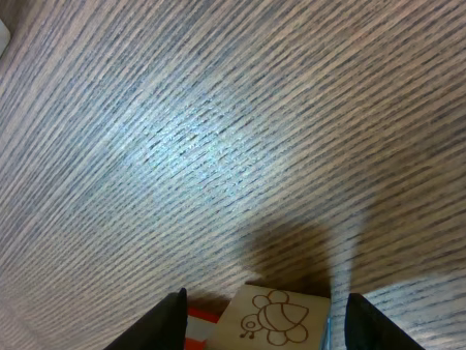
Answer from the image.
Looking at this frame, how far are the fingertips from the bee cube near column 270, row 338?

Something like 0.3 inches.

